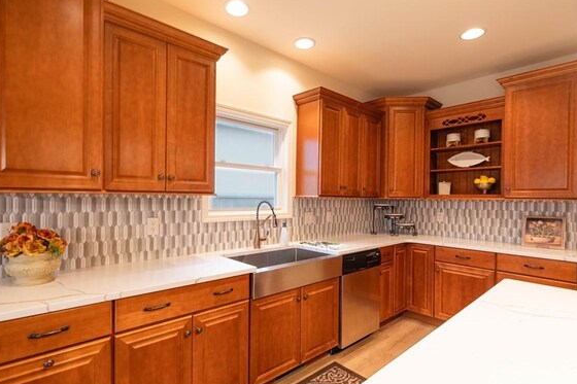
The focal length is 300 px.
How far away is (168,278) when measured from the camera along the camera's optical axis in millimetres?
1649

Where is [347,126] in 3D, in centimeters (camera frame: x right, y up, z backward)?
(61, 68, -319)

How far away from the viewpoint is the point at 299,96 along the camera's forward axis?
304 centimetres

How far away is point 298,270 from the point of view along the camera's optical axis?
225 cm

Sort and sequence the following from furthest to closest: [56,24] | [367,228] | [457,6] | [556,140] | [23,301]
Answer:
[367,228] → [556,140] → [457,6] → [56,24] → [23,301]

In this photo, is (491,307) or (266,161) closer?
(491,307)

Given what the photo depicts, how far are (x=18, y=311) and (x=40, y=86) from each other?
3.31 feet

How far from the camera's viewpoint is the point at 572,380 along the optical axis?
0.77 m

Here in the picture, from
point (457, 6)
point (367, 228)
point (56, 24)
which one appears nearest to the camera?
point (56, 24)

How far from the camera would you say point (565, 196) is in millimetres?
2670

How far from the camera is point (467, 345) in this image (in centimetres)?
92

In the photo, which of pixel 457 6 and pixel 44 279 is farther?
pixel 457 6

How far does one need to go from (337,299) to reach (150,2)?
8.77ft

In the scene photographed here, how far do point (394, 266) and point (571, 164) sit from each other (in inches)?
68.9

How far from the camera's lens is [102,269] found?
5.94ft

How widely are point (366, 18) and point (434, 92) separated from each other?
2.01 meters

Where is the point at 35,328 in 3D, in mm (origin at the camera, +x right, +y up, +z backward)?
(-1034, -561, -1205)

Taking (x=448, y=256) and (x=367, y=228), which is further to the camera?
(x=367, y=228)

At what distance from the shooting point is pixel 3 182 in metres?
1.34

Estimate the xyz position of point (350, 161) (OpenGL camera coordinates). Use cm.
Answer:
(66, 32, -323)

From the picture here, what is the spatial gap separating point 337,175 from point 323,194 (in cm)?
30

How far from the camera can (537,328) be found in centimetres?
106

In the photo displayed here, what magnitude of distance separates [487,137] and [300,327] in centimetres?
281
